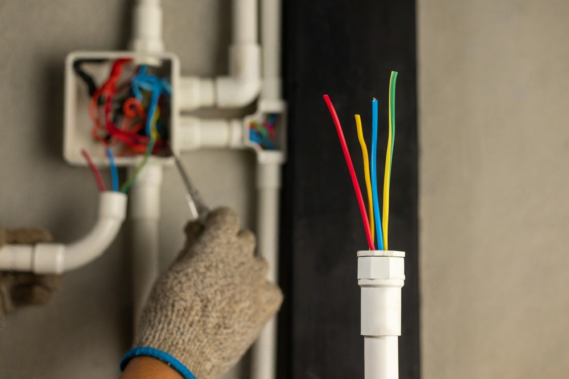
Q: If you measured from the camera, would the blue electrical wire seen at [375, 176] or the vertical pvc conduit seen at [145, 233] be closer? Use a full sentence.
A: From the camera's viewpoint, the closer of the blue electrical wire seen at [375, 176] and the vertical pvc conduit seen at [145, 233] is the blue electrical wire.
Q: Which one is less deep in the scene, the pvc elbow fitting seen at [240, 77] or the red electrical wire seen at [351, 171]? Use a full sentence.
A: Comparing the pvc elbow fitting seen at [240, 77] and the red electrical wire seen at [351, 171], the smaller distance from the camera belongs to the red electrical wire.
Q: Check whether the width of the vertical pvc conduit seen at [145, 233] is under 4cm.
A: yes
